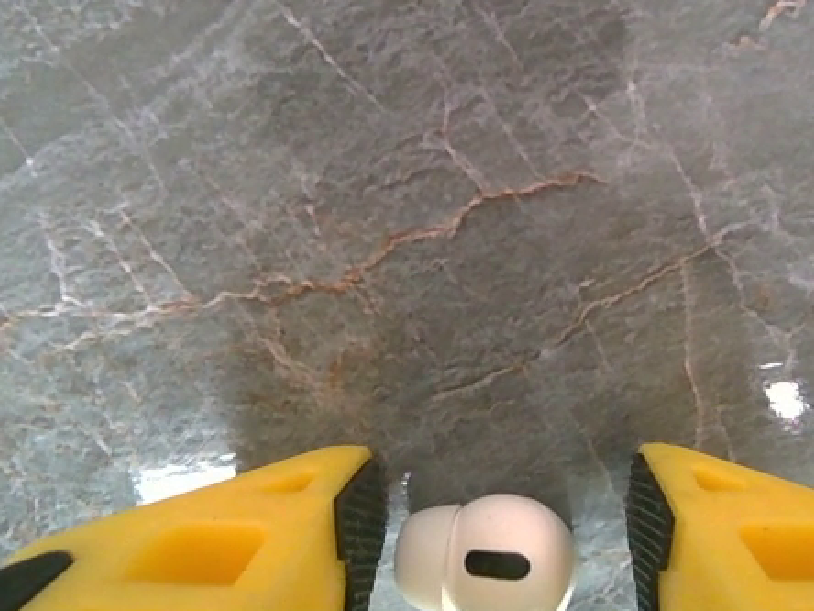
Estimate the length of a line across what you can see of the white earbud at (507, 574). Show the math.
Physical size ≈ 2.2 cm
Endpoints: (395, 574), (572, 574)
Size in pixels = 572 − 395 = 177 px
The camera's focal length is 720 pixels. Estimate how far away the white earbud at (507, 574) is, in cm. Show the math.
Distance from the camera = focal length × physical size ÷ size in pixels = 720 × 2.2 ÷ 177 = 8.9 cm
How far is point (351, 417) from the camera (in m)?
0.091
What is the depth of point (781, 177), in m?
0.083
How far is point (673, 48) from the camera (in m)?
0.079
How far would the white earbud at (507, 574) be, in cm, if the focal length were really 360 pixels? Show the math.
Distance from the camera = focal length × physical size ÷ size in pixels = 360 × 2.2 ÷ 177 = 4.5 cm
